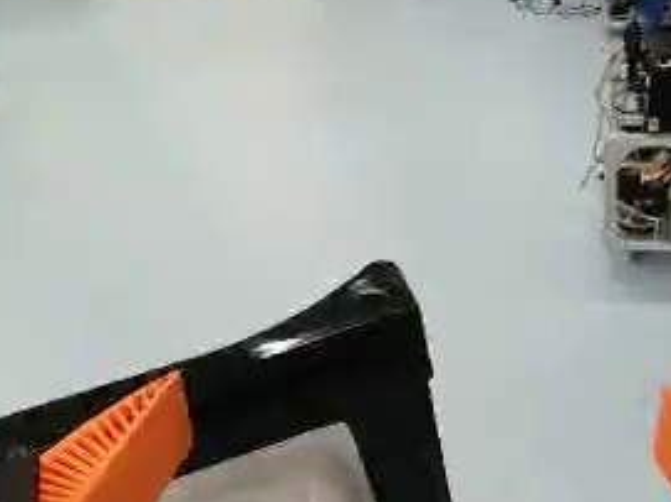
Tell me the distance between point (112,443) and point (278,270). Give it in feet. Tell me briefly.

Best guess: 5.0 feet.

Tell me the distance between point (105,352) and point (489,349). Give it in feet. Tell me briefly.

Best guess: 3.1 feet.

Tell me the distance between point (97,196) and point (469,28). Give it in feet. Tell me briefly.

Best guess: 6.9 feet.

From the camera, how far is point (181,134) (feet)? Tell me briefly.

Estimated at 9.0 feet.

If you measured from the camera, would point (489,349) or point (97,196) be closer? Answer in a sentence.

Point (489,349) is closer to the camera.

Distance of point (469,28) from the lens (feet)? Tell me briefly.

Roughly 10.6 feet from the viewpoint.

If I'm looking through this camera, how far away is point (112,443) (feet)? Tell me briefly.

Estimated at 0.5 feet.

